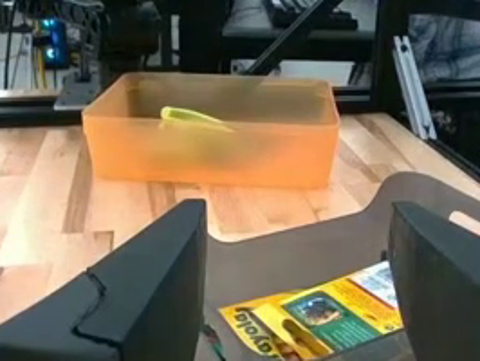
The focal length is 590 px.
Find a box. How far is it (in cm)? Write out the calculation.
Pixel: (246, 132)
Endpoints: (83, 122), (337, 136)
Size in the image = √((337 − 83)² + (136 − 122)²) = 254 px
Actual size ≈ 24.4 cm
Depth = focal length × actual size / size in the image = 590 × 24.4 / 254 = 56.7 cm
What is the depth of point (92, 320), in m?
0.06
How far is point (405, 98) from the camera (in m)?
0.76
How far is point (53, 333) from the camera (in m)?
0.06
